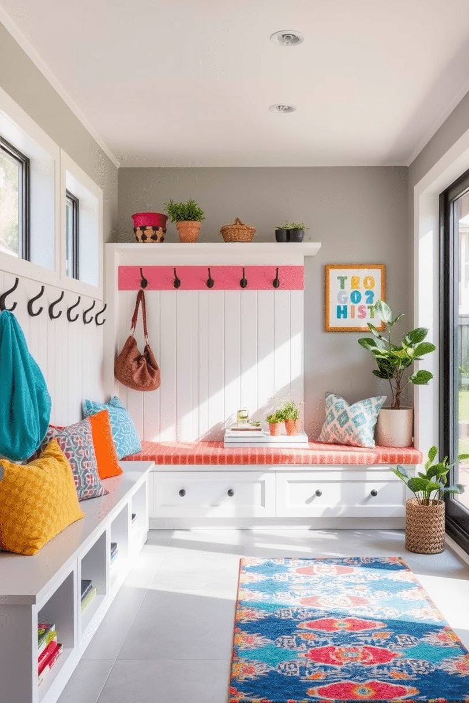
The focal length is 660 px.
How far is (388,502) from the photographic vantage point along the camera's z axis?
4.37 m

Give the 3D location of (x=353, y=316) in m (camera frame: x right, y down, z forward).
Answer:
(0.89, -0.26, 4.93)

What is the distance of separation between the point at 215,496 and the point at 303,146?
2.46m

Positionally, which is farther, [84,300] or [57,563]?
[84,300]

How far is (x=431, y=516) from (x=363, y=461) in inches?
25.0

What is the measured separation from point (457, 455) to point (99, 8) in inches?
128

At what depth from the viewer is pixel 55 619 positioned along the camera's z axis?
2.43m

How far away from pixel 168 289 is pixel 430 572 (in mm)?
2700

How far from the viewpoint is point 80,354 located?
4.13 m

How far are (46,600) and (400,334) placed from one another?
138 inches

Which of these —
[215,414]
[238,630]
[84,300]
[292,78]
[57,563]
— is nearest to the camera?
[57,563]

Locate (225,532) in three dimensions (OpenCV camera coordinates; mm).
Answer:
(-61, 1202, 4364)

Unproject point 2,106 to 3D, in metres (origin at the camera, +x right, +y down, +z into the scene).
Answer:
(-0.96, -1.02, 2.82)

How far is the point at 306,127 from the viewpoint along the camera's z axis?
4191 mm

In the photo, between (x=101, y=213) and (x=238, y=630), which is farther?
(x=101, y=213)

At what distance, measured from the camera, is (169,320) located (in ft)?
16.3

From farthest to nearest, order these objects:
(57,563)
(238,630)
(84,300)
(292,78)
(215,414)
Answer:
1. (215,414)
2. (84,300)
3. (292,78)
4. (238,630)
5. (57,563)

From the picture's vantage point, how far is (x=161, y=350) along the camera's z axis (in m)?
4.95

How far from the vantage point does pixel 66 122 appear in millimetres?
3724

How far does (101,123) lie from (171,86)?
744mm

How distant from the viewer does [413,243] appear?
4724 mm

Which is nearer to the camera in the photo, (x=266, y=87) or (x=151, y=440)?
(x=266, y=87)

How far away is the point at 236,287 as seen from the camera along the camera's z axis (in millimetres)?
4954
